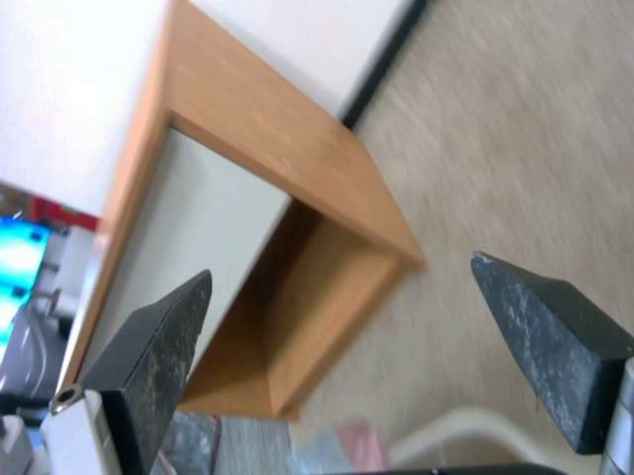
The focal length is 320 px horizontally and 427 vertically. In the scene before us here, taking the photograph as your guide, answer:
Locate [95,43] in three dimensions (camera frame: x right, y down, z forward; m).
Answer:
(-0.386, -0.251, 0.549)

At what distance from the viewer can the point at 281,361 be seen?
2.275 ft

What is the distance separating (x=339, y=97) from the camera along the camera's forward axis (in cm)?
73.8

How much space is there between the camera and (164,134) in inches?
12.03

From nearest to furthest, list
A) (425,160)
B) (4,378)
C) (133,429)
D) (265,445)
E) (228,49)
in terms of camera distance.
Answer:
1. (133,429)
2. (228,49)
3. (425,160)
4. (265,445)
5. (4,378)

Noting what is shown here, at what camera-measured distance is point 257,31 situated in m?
0.62

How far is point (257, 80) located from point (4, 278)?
5.52m

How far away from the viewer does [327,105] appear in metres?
0.74

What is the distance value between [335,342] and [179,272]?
305 mm

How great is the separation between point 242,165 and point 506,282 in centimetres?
29.8

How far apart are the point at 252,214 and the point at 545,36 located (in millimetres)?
487

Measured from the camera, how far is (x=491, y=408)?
16.70 inches

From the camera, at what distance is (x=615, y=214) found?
14.78 inches

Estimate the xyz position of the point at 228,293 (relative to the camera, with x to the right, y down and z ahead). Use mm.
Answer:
(-127, 58, 451)

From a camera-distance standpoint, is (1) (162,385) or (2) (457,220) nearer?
(1) (162,385)

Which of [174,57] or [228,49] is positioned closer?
[174,57]

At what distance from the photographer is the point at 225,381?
637mm

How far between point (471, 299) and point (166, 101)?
0.45 metres

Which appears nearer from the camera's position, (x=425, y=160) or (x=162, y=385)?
(x=162, y=385)

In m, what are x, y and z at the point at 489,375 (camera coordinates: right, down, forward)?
(0.230, 0.140, 0.437)

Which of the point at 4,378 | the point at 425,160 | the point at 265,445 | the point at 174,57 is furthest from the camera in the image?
the point at 4,378

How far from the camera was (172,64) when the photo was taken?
354 mm

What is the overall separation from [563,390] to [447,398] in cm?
44.3
